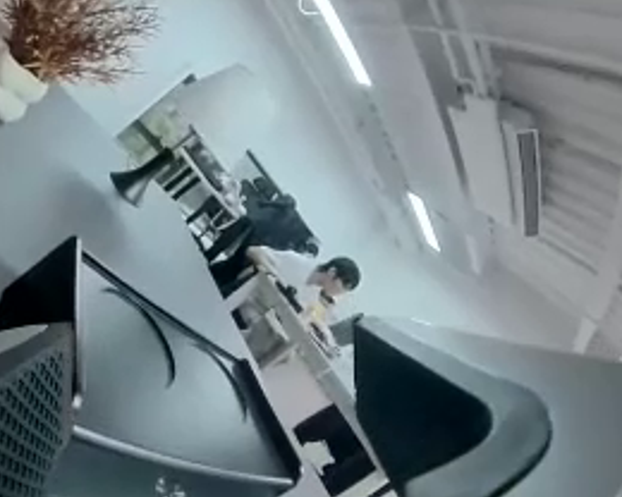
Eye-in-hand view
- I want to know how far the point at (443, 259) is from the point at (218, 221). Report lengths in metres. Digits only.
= 3.05
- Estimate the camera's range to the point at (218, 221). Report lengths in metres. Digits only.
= 3.79
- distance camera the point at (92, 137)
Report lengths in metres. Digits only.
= 0.71
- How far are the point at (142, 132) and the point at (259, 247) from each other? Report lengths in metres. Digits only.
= 2.50
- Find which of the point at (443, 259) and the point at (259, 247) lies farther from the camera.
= point at (443, 259)
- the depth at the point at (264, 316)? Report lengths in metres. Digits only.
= 2.09
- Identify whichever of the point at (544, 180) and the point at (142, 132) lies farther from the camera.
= point at (142, 132)
